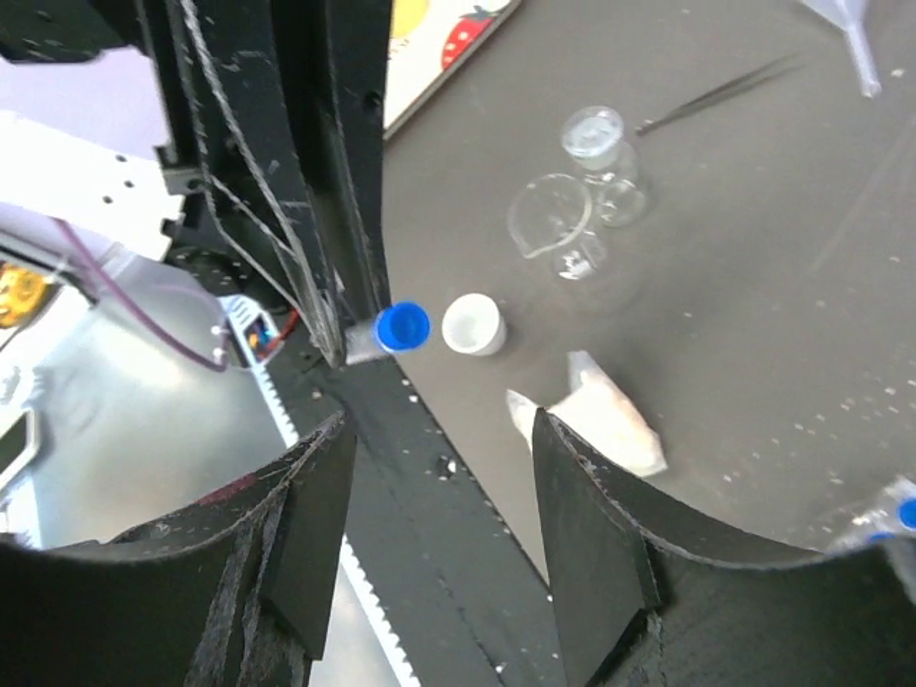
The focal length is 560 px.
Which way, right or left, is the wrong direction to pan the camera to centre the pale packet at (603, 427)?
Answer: Left
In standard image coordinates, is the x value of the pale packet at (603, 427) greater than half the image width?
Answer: Yes
